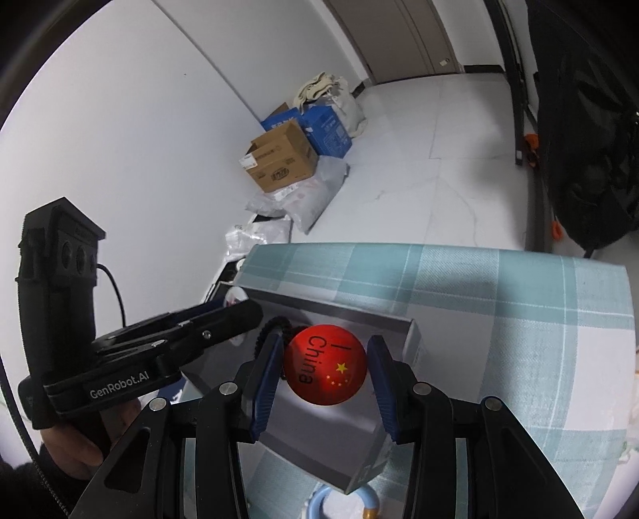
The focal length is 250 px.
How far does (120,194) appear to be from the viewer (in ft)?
2.019

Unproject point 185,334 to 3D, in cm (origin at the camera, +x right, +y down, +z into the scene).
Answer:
(-6.9, 2.8, 10.5)

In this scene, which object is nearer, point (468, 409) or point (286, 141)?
point (468, 409)

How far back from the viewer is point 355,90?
170.9cm

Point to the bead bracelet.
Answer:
[276, 325]

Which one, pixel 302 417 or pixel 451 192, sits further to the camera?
pixel 451 192

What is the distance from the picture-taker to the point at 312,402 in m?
0.102

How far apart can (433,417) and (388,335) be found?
9.3cm

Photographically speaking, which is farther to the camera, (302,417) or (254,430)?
(302,417)

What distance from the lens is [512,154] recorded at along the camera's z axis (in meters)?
0.679

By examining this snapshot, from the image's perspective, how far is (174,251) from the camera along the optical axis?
837 mm

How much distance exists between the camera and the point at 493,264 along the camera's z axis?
0.166 m

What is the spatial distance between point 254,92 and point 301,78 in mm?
445

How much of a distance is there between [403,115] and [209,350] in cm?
153.2

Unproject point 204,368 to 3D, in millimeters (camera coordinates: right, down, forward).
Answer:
(-116, 88, 203)

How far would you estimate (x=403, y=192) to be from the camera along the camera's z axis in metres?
0.853

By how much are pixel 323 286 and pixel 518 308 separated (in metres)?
0.175

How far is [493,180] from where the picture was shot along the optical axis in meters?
0.675
